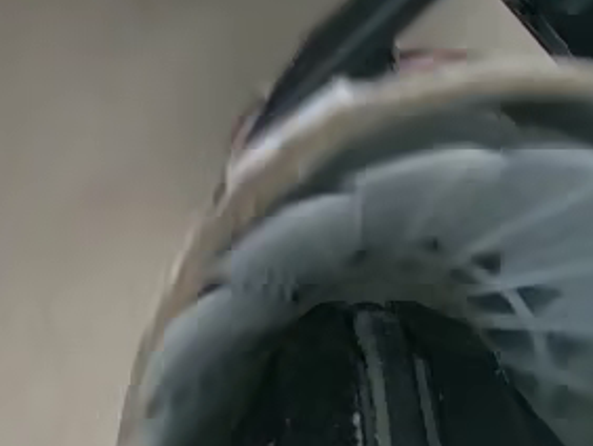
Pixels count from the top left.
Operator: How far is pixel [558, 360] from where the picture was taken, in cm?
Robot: 9.1 cm
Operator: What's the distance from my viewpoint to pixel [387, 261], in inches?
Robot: 3.3 in
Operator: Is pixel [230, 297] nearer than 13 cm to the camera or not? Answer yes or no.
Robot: Yes
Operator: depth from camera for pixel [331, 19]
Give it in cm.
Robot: 14.4 cm
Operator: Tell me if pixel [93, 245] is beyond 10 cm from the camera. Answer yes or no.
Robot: Yes
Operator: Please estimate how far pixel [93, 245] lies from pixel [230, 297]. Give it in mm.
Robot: 125 mm
